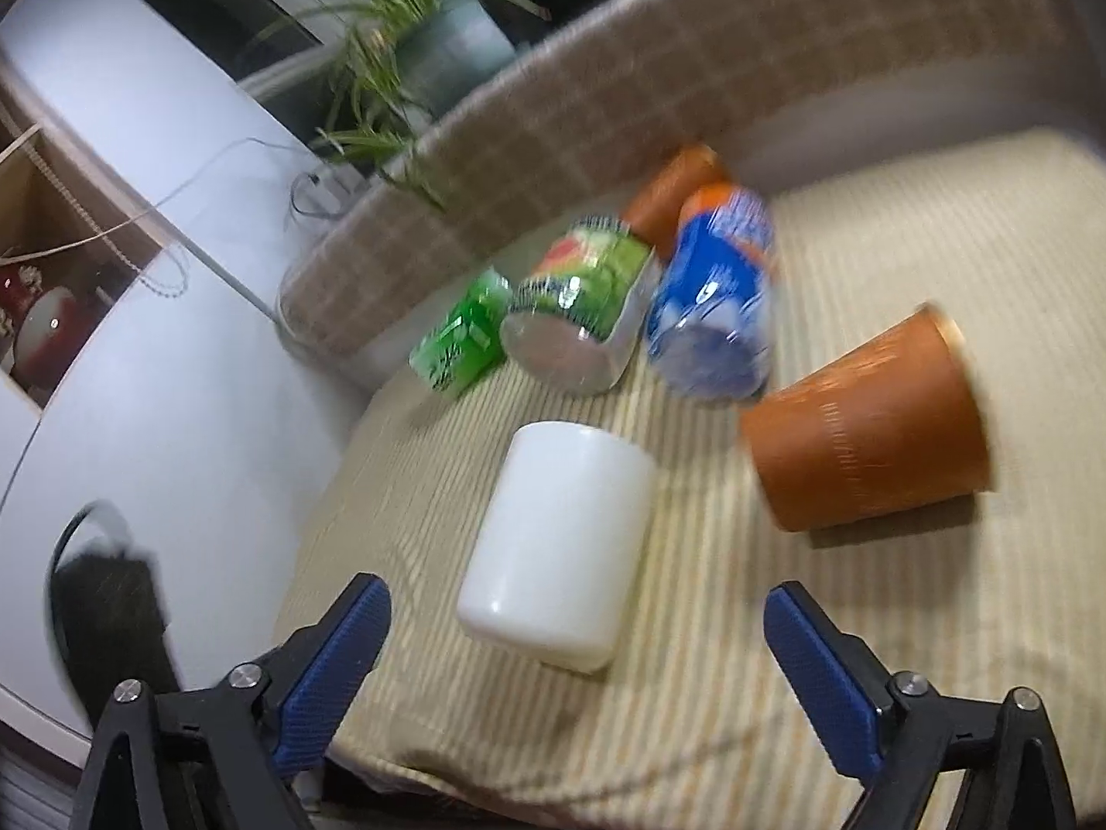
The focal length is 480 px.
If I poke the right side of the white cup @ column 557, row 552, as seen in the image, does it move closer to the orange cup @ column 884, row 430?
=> no
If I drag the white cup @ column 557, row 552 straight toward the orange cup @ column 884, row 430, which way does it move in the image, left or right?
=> right
